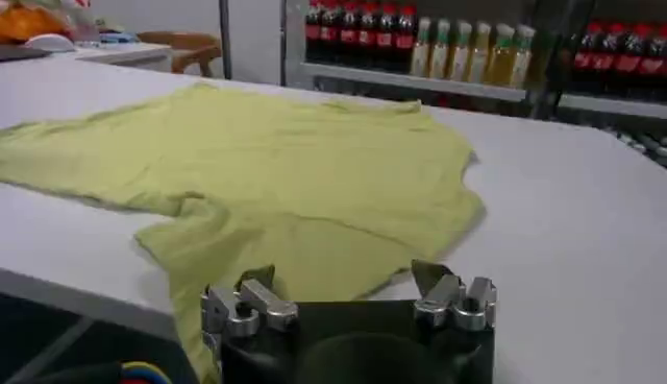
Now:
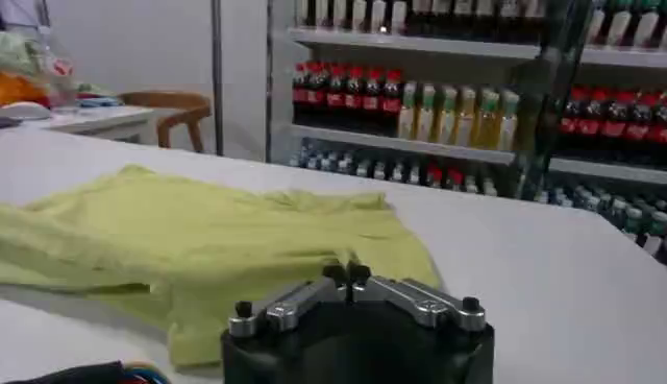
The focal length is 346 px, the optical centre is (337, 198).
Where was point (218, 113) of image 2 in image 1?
[226, 54]
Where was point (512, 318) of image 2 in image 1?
[525, 193]
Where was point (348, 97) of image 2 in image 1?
[362, 33]
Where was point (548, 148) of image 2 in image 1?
[560, 84]
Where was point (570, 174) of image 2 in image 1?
[580, 111]
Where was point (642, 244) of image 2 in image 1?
hidden
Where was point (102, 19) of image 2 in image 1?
out of view
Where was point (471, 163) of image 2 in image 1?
[483, 100]
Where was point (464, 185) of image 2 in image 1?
hidden
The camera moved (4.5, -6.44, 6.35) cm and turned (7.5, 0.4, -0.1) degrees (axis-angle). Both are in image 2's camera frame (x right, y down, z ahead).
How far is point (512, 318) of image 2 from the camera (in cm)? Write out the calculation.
Match in image 1: (525, 193)
Lens distortion: small
Corrected for the turn = (525, 193) rotated by (-7.5, -0.4, 0.1) degrees = (523, 239)
Parallax in y = 239 - 318 = -79 px
Pixels from centre = 239 - 198 = 41 px
Depth = (focal length * move down - pixels from centre * move ahead) / parallax = (346 * (-6.44) - 41 * 6.35) / (-79) = (-2228.24 - 260.35) / (-79) = -2488.59 / (-79) = 31.5 cm
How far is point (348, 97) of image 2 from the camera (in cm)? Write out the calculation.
Match in image 1: (362, 33)
Lens distortion: small
Corrected for the turn = (362, 33) rotated by (-7.5, -0.4, 0.1) degrees = (359, 86)
Parallax in x = 359 - 348 = 11 px
Pixels from centre = 359 - 337 = 22 px
Depth = (focal length * move right - pixels from centre * move ahead) / parallax = (346 * 4.5 - 22 * 6.35) / 11 = (1557 - 139.7) / 11 = 1417.3 / 11 = 128.8 cm
